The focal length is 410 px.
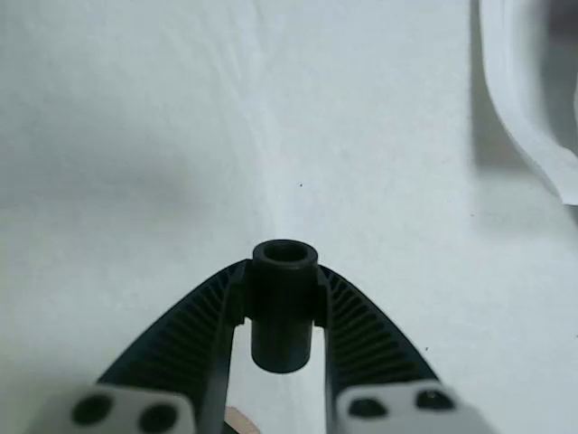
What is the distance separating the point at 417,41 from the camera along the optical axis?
0.188m

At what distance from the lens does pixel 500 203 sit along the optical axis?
20.9 centimetres

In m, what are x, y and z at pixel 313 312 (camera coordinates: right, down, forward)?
(0.005, 0.031, 0.132)

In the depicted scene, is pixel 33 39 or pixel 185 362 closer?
pixel 185 362

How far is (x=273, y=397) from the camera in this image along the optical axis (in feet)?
0.726

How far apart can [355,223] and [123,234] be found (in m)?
0.114

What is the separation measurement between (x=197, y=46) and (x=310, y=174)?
0.252 feet

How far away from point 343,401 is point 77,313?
0.570 feet

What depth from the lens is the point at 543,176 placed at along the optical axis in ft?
0.600

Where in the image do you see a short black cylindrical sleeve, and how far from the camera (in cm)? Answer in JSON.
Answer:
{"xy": [282, 318], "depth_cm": 12.8}

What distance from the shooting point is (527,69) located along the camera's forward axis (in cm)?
18.8

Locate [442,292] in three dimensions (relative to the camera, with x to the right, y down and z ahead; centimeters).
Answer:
(7.7, 4.0, 21.7)

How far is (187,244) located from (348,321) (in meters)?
0.117

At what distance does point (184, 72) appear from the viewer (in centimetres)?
18.4

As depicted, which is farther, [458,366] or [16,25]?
[458,366]

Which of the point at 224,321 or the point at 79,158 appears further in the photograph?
the point at 79,158

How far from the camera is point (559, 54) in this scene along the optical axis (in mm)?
187

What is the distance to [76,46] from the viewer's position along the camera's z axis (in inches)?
7.03
